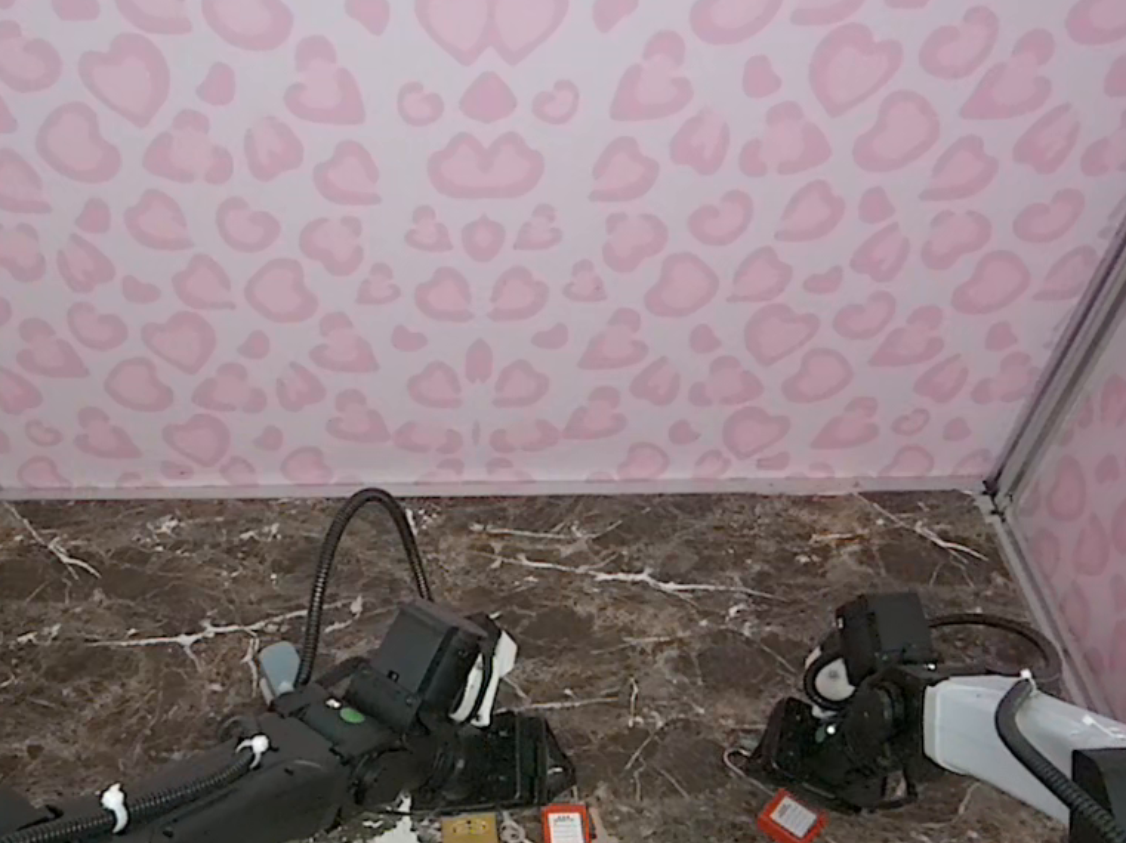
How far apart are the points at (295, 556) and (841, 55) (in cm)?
68.3
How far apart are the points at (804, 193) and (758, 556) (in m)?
0.370
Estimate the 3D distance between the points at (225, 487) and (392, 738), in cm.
66.5
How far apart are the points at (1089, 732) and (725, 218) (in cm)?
61.1
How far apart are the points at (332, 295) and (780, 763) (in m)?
0.599
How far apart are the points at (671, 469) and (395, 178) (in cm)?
46.8
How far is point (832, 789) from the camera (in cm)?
88.9
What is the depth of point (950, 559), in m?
1.171
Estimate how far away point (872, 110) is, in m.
0.945
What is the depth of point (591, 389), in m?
1.172
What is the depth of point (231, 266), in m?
1.059
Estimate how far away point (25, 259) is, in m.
1.043
